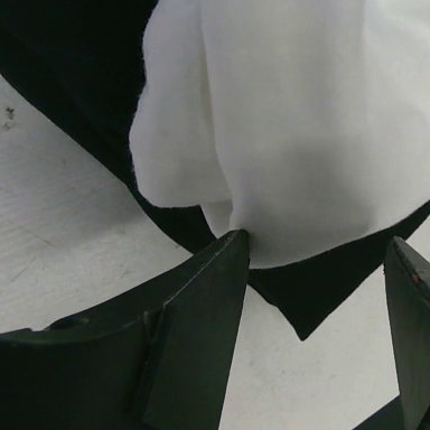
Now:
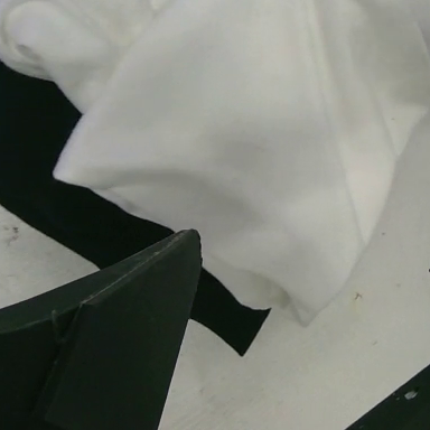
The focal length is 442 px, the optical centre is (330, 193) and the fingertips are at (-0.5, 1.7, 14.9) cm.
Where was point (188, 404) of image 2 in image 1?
[236, 379]
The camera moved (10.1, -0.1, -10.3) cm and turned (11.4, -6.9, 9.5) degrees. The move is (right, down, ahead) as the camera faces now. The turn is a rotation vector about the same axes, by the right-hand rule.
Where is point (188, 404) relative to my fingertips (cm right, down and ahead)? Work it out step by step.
Same point in image 1: (236, 379)
Lens distortion: small
Corrected for the turn = (236, 379) rotated by (-11.4, 6.9, -9.5) degrees = (326, 500)
Disparity in x = 326 - 188 = 138 px
Pixels from centre = 326 - 330 = -4 px
Depth = (focal length * move right - pixels from centre * move ahead) / disparity = (442 * 10.1 - (-4) * (-10.3)) / 138 = (4464.2 - 41.2) / 138 = 4423 / 138 = 32.1 cm
Right of the camera ~ -10.4 cm
Down from the camera ~ 15.5 cm
From the fingertips = (right, down, depth) - fingertips = (-10.4, 15.5, 32.1) - (-0.5, 1.7, 14.9) = (-9.9, 13.8, 17.2) cm
Between the fingers? no
